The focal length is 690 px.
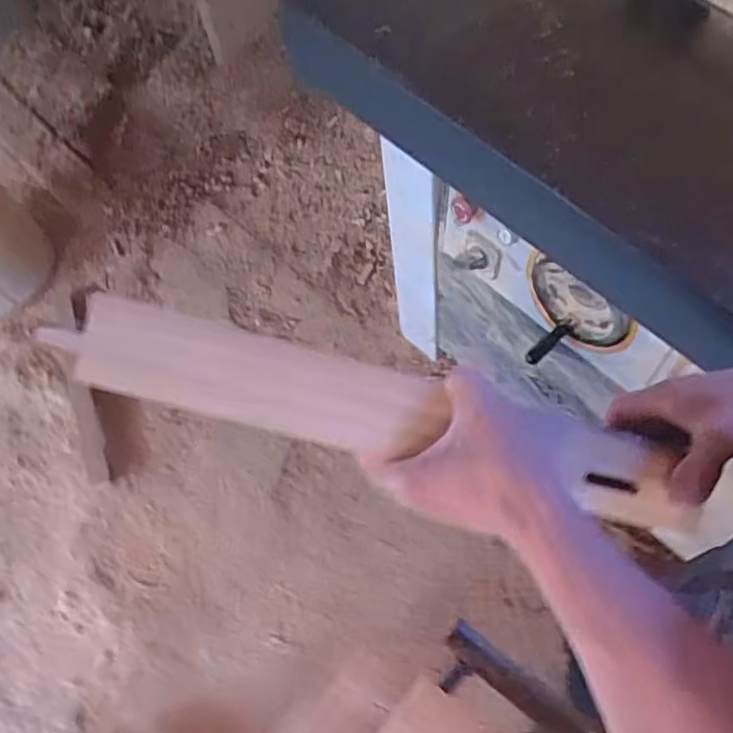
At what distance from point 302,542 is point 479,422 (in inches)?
39.04

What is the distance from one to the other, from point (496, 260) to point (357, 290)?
24.13 inches

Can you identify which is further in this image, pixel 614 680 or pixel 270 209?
pixel 270 209

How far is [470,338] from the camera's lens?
50.77 inches

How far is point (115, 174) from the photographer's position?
1.699 meters

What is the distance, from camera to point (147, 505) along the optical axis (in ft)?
4.593

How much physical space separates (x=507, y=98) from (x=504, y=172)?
0.093 m

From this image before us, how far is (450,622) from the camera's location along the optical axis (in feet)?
4.223

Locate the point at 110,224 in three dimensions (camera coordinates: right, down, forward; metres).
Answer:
(-0.593, -0.327, 1.661)

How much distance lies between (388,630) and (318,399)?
0.964m

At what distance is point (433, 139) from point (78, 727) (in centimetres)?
116.7

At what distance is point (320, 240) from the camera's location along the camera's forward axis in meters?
1.643

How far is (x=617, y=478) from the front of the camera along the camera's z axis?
0.464m

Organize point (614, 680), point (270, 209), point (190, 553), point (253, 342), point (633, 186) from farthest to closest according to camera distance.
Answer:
point (270, 209) > point (190, 553) > point (633, 186) > point (253, 342) > point (614, 680)

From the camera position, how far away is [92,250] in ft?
5.359

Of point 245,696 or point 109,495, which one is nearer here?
point 245,696

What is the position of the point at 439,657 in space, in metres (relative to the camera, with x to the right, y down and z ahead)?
(0.133, 0.528, 1.212)

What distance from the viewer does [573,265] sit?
0.715 meters

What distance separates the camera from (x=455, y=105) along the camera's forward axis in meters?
0.786

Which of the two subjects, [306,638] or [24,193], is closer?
[306,638]

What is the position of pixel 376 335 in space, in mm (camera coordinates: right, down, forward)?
(24, -65, 1517)

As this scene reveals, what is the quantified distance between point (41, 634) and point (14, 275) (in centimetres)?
74.8

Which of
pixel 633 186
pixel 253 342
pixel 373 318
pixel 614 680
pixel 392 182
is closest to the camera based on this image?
pixel 614 680
